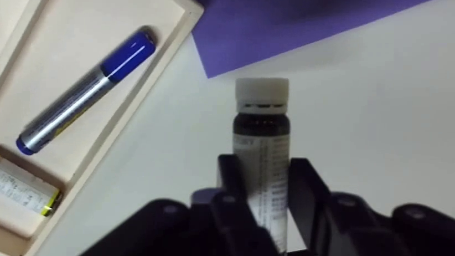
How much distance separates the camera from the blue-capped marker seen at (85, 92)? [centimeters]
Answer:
28.5
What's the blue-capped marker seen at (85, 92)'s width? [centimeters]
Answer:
1.9
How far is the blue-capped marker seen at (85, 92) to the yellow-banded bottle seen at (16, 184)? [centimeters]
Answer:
9.3
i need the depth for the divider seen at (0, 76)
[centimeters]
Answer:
27.6
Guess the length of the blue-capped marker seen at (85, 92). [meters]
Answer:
0.131
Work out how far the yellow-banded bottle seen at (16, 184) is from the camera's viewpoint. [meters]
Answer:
0.309
